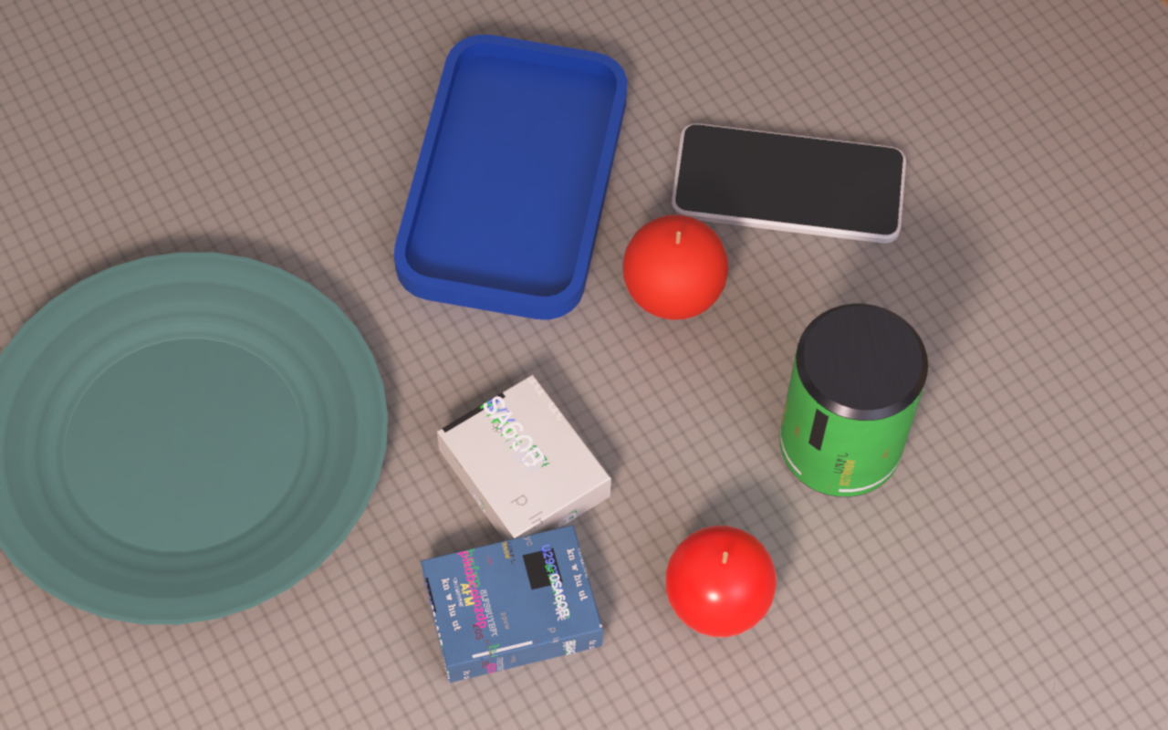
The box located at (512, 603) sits 1.23 m from the camera.
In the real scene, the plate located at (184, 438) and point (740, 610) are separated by 0.35 m, point to point.
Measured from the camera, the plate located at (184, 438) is 1.30 m away.
